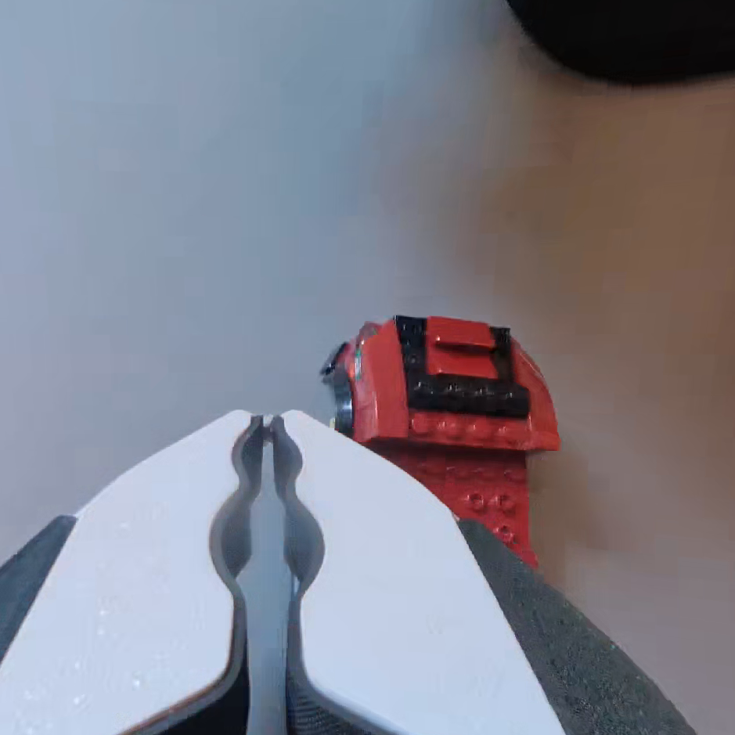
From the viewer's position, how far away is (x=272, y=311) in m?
0.18

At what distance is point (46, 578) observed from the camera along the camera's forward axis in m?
0.07

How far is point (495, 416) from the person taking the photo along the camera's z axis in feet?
0.53

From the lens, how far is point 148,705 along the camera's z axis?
0.198 feet

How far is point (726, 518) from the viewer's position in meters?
0.23

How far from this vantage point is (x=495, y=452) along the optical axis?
16.9 centimetres

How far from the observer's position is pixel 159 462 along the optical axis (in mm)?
102
